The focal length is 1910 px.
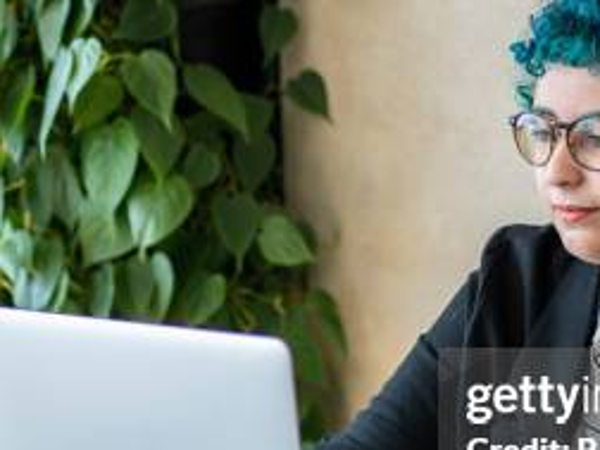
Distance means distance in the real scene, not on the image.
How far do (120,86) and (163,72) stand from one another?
0.24ft

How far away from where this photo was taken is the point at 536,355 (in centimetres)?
221

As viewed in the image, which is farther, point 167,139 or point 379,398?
point 167,139

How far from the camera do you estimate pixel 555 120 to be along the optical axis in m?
2.09

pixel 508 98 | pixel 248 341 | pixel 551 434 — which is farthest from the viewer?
pixel 508 98

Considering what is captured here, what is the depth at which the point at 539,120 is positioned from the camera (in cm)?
208

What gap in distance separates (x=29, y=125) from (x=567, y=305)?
1.08 m

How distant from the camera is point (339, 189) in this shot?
3087 millimetres

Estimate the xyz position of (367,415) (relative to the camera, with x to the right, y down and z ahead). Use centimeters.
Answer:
(8, 23, 225)

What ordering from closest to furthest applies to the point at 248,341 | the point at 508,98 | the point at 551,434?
1. the point at 248,341
2. the point at 551,434
3. the point at 508,98

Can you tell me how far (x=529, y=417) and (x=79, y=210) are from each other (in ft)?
3.26

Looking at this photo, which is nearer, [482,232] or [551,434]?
[551,434]

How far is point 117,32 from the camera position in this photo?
290 cm

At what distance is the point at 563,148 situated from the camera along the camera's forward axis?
6.83 ft

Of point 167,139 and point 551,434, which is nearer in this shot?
point 551,434

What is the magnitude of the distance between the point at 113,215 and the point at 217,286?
0.19 m

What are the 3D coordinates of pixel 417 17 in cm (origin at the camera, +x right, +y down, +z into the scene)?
(18, -32, 293)

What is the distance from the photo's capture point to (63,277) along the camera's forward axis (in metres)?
2.92

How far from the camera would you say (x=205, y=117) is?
3018 mm

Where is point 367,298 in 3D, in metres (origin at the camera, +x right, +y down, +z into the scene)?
(0.11, 0.12, 3.06)

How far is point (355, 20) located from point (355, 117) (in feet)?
0.51

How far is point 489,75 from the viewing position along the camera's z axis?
2.84m

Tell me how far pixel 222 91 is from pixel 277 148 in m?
0.24
